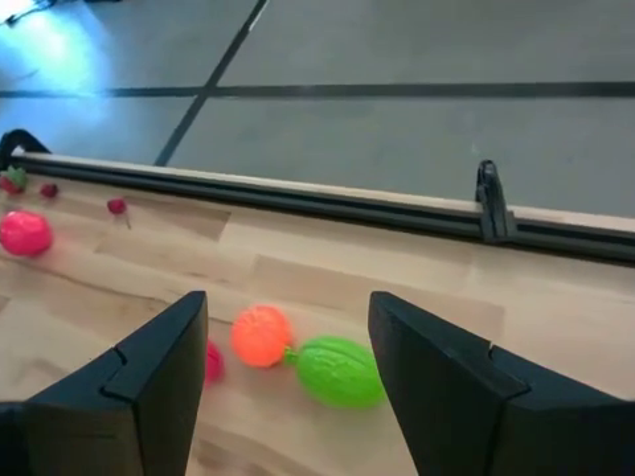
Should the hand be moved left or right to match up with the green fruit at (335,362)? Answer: right
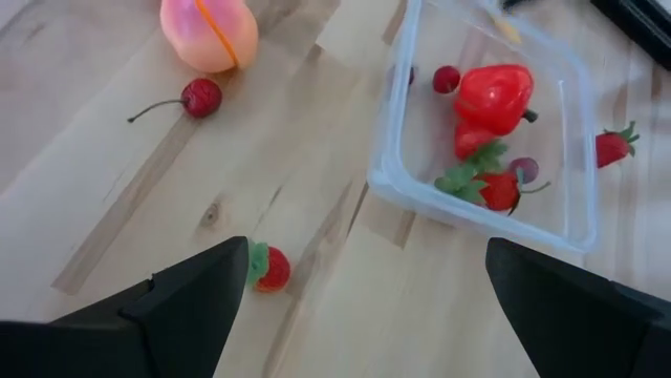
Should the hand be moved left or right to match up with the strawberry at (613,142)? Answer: right
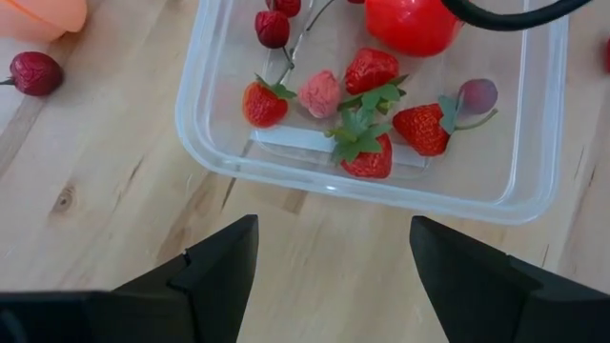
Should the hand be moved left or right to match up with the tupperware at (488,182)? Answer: right
